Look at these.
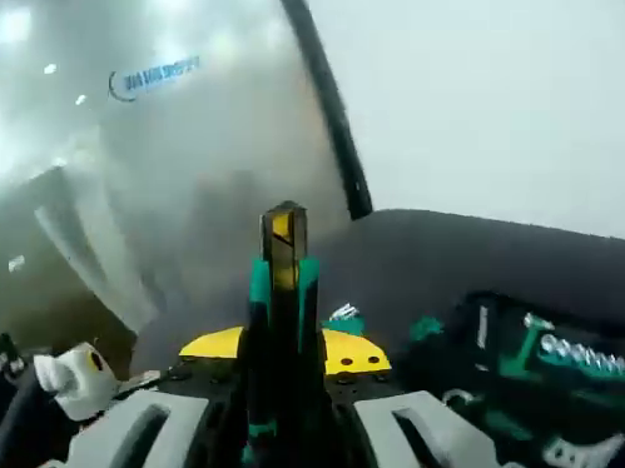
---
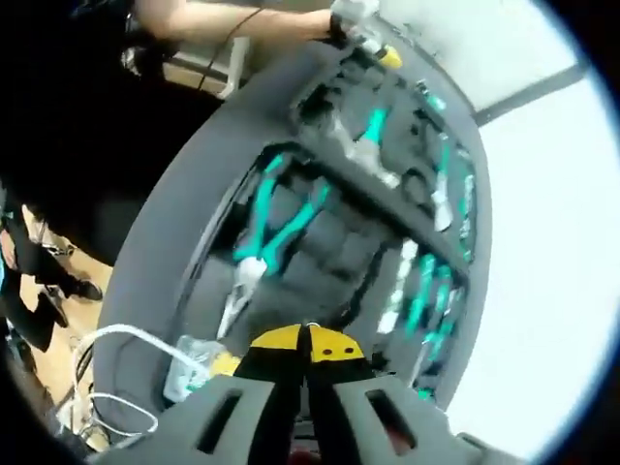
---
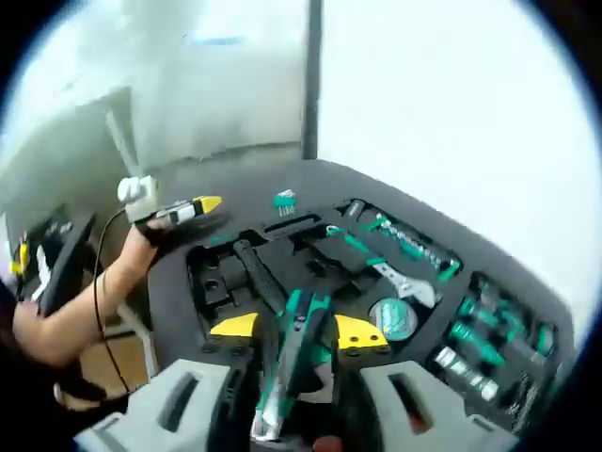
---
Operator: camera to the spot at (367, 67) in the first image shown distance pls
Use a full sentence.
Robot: The spot at (367, 67) in the first image shown lies at roughly 52.7 centimetres from the camera.
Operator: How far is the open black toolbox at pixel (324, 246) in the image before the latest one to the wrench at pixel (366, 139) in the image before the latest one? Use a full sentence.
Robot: The vector from the open black toolbox at pixel (324, 246) in the image before the latest one to the wrench at pixel (366, 139) in the image before the latest one has a length of 13.2 centimetres.
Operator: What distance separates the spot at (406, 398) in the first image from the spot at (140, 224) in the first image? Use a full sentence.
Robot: From the spot at (406, 398) in the first image to the spot at (140, 224) in the first image it is 64.2 centimetres.
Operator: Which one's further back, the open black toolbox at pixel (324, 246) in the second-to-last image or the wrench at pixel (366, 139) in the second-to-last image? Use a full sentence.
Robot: Of the open black toolbox at pixel (324, 246) in the second-to-last image and the wrench at pixel (366, 139) in the second-to-last image, the more distant from the viewpoint is the wrench.
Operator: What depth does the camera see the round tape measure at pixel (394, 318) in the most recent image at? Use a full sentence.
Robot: The depth of the round tape measure at pixel (394, 318) in the most recent image is 17.4 centimetres.
